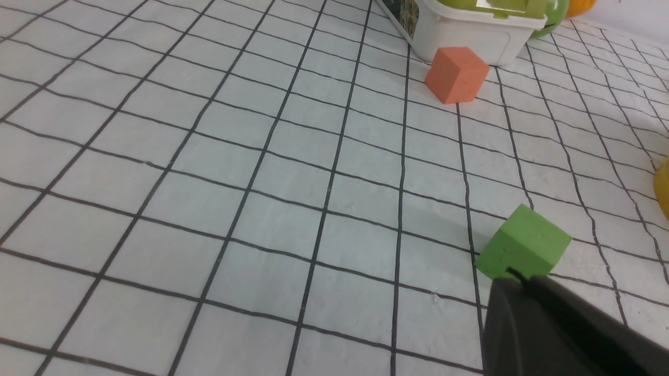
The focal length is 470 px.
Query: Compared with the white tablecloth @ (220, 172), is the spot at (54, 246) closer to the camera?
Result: Yes.
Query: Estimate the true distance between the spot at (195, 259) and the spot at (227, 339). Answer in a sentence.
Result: My estimate is 4.8 centimeters.
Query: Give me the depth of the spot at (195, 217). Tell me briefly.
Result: 26.3 centimeters from the camera.
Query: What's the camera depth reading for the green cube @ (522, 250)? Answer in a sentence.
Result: That's 26.3 centimeters.
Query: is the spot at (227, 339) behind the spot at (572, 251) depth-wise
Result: No.
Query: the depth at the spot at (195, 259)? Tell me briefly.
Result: Maybe 24.3 centimeters.
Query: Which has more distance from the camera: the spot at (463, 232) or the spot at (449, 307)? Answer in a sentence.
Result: The spot at (463, 232) sits farther back.
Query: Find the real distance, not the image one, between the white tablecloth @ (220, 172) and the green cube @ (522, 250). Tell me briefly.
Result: Approximately 18.4 centimeters.
